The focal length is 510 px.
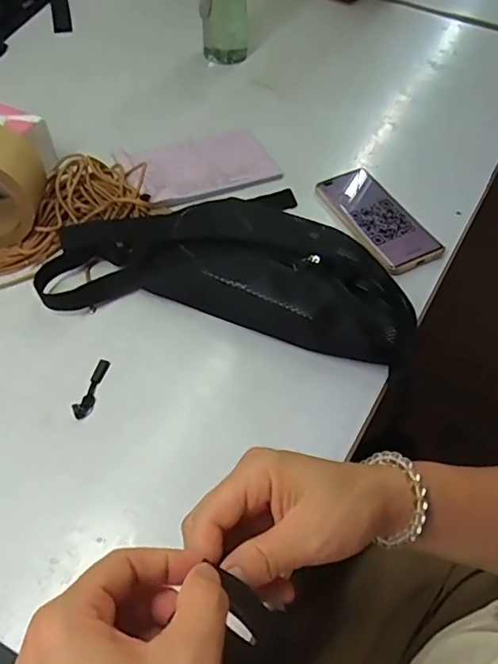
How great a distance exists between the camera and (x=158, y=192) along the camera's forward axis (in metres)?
0.621

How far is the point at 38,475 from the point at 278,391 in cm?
21.9

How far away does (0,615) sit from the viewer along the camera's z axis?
359 millimetres

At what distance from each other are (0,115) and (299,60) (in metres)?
0.721

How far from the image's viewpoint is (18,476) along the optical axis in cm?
41.6

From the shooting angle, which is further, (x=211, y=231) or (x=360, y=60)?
(x=360, y=60)

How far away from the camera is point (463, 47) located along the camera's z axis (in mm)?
895

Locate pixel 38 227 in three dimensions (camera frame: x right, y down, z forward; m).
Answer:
(-0.222, -0.110, 0.540)

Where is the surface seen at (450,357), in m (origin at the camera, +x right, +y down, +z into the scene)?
(0.741, 0.095, 1.879)

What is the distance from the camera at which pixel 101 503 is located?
0.406m

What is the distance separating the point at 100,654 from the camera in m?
0.183

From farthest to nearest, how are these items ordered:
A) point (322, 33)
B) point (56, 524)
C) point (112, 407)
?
point (322, 33)
point (112, 407)
point (56, 524)

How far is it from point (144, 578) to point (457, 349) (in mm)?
1825

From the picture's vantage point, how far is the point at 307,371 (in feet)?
1.612

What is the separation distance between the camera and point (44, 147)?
61.6 cm

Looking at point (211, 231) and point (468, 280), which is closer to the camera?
point (211, 231)

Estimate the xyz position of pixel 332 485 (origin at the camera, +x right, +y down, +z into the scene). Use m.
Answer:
(0.046, 0.084, 0.281)

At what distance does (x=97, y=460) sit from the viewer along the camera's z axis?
42.8 cm

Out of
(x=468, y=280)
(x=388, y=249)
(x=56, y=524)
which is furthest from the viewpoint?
(x=468, y=280)

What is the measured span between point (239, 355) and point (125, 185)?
24.8 cm

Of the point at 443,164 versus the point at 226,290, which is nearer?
the point at 226,290

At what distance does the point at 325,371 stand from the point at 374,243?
18.3 cm

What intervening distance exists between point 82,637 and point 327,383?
0.334 m
